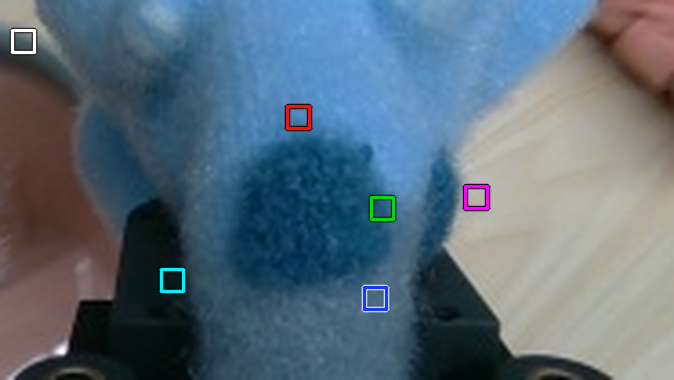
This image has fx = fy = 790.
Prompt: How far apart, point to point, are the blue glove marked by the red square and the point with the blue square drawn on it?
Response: 1.9 cm or so.

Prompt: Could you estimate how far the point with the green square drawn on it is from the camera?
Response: Roughly 7.7 cm.

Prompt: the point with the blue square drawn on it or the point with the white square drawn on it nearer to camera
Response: It's the point with the blue square drawn on it.

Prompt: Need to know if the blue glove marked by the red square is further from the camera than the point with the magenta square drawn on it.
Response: No.

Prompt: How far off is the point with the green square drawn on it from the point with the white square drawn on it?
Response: Straight line: 13.3 cm.

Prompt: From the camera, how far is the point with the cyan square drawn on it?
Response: 8.4 cm, roughly.

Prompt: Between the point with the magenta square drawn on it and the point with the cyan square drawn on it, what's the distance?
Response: About 20.3 cm.

